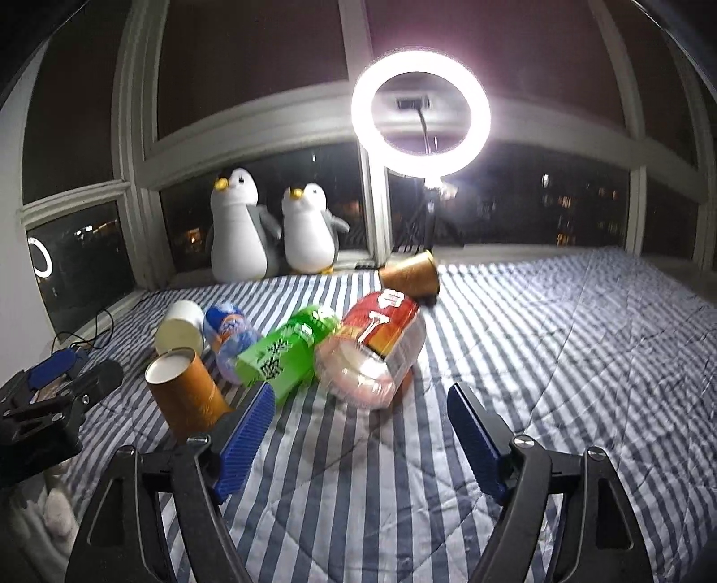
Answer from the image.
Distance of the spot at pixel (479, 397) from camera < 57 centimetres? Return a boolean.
true
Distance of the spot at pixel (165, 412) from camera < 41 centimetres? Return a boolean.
true
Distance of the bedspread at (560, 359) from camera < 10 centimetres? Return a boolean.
false
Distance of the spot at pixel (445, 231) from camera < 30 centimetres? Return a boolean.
false
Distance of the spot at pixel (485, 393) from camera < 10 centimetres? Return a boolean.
false
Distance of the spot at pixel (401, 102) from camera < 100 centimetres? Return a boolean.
true
